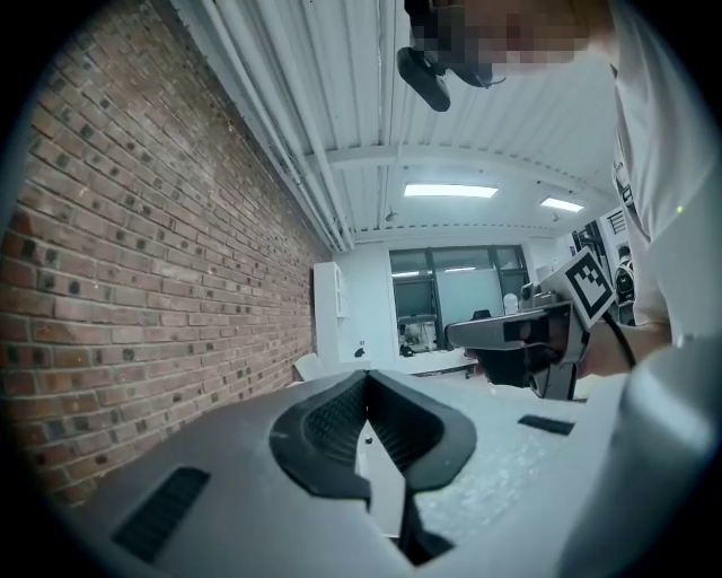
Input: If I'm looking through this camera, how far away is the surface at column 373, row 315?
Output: 317.3 cm
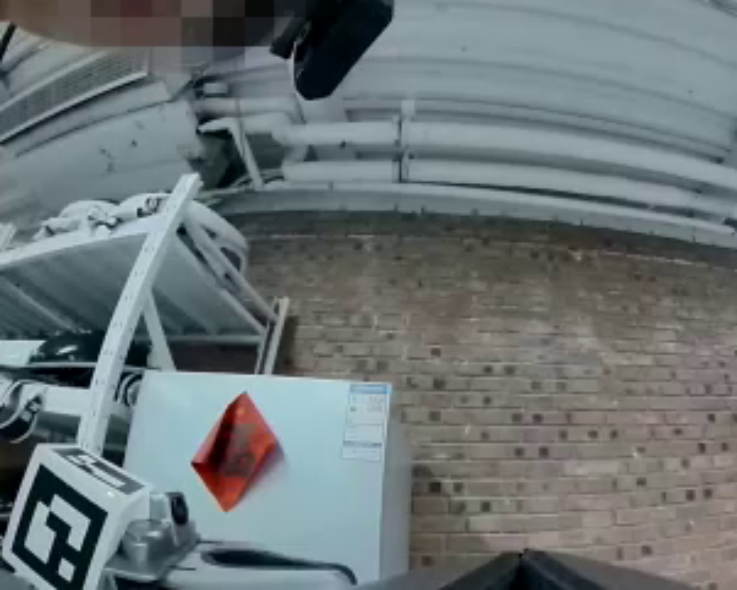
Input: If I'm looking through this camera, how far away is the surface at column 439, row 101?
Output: 167.7 cm
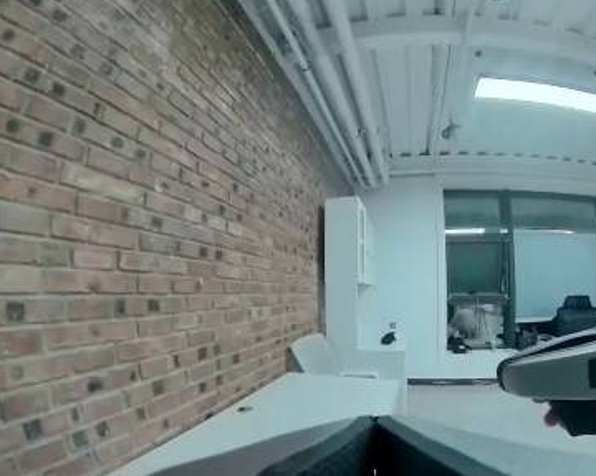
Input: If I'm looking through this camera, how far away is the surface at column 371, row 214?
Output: 314.7 cm
